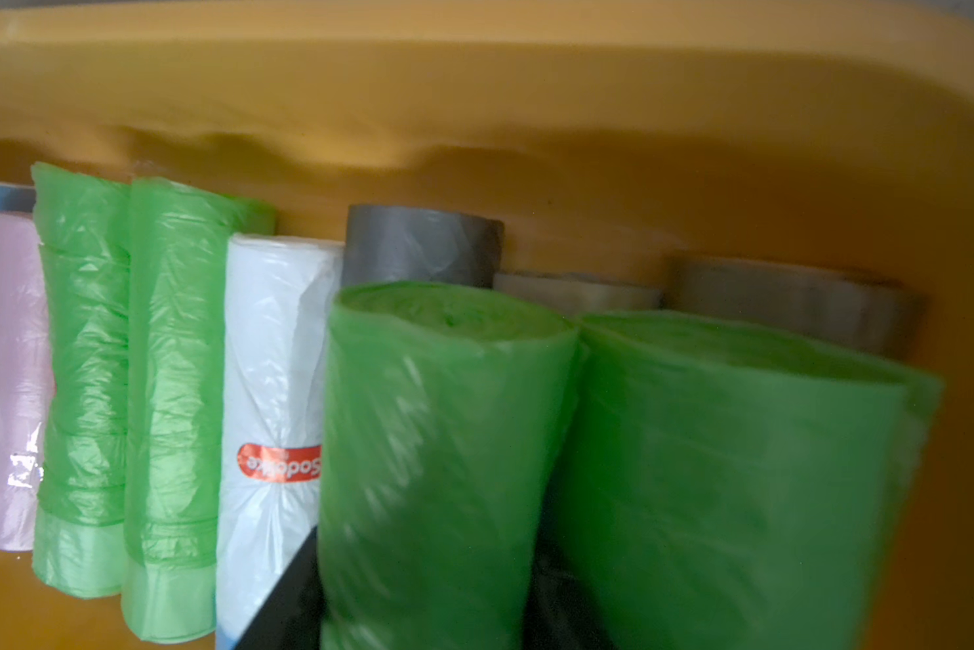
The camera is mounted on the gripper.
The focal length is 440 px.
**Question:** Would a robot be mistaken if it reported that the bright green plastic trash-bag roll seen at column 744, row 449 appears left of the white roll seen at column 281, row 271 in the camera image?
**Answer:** yes

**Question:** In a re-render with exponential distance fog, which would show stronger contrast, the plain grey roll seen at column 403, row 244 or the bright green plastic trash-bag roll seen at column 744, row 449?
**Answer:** the bright green plastic trash-bag roll

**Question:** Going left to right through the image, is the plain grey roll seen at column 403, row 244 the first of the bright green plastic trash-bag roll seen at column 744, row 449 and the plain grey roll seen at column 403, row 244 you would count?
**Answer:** yes

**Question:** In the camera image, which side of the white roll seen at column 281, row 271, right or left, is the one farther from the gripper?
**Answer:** left

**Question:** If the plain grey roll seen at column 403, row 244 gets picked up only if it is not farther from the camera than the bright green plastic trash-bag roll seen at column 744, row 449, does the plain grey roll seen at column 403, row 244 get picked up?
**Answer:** no

